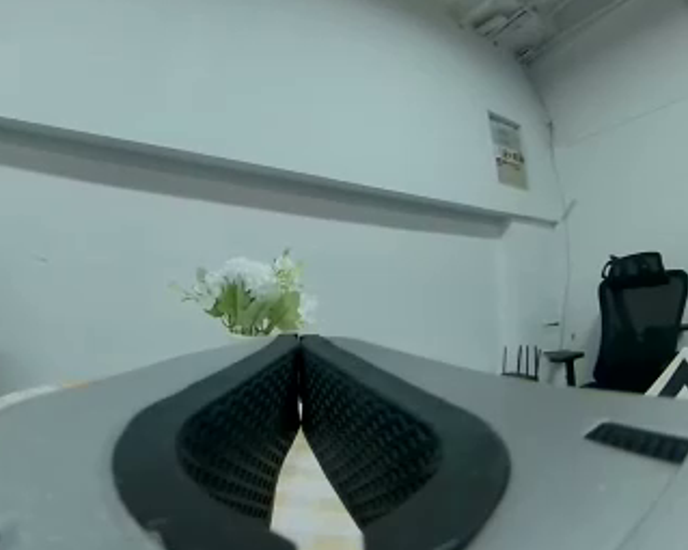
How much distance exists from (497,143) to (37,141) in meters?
2.694

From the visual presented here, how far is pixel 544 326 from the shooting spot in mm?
2389

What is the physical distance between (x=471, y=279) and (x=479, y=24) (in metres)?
2.020

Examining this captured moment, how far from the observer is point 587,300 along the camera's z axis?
230.2 centimetres

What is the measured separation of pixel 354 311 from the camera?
5.415 feet

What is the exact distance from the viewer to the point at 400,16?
5.511ft

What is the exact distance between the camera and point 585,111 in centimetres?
215.5

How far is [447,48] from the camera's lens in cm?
190.0

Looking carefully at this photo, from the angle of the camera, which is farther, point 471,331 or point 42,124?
point 471,331

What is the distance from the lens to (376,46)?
5.140 feet

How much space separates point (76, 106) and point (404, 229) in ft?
5.528

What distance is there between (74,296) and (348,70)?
1.664 m

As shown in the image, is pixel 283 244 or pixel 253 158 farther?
pixel 283 244

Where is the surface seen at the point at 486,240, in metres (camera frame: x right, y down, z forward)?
(0.968, -0.199, 2.169)

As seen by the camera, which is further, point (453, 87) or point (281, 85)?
point (453, 87)

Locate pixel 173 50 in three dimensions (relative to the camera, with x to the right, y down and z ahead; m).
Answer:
(-0.714, -0.912, 1.010)

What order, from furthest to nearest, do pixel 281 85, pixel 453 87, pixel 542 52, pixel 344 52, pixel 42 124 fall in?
pixel 542 52
pixel 453 87
pixel 344 52
pixel 281 85
pixel 42 124

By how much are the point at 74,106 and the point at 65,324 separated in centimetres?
85.1

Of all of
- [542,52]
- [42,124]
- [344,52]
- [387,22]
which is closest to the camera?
[42,124]

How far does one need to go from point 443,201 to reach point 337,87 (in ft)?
2.876

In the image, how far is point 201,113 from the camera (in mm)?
1098

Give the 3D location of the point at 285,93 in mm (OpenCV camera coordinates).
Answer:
(-253, -811, 1284)

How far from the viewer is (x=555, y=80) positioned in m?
2.304
